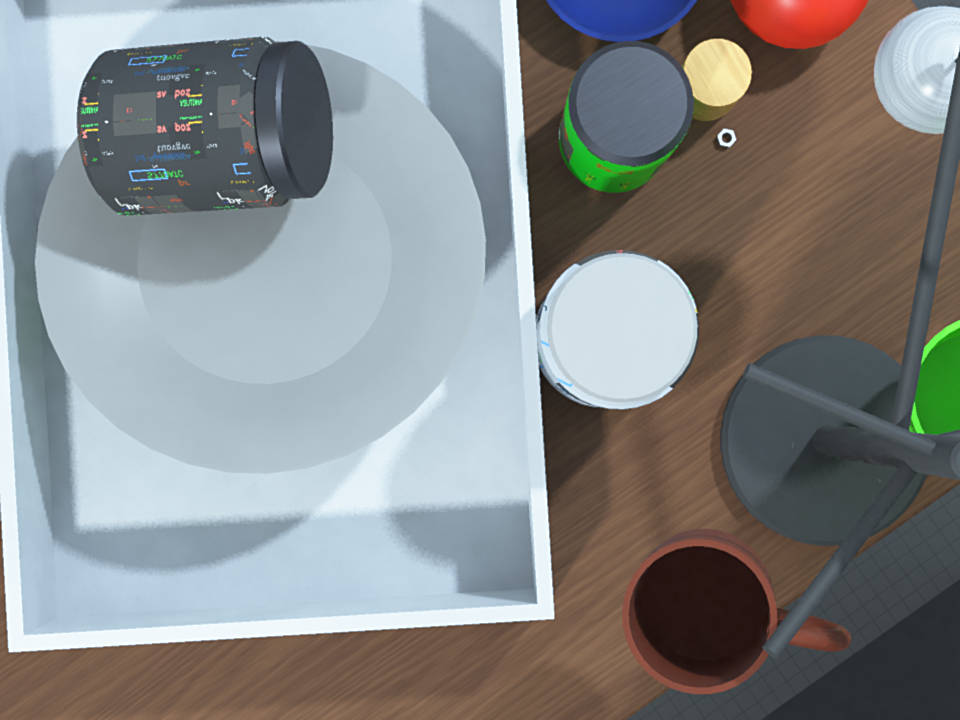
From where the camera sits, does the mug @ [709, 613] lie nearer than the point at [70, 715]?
Yep
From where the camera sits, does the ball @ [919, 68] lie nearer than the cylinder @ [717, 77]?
Yep
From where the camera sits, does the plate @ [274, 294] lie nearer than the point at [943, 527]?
Yep
